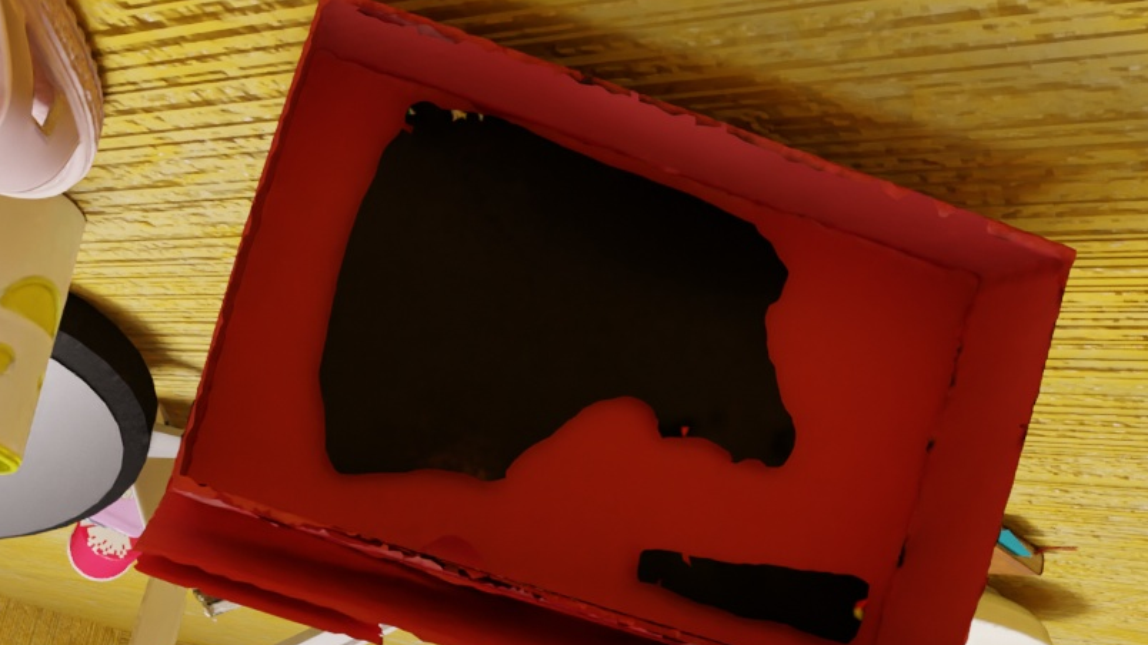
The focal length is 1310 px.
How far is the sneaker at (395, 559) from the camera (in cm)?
90.7
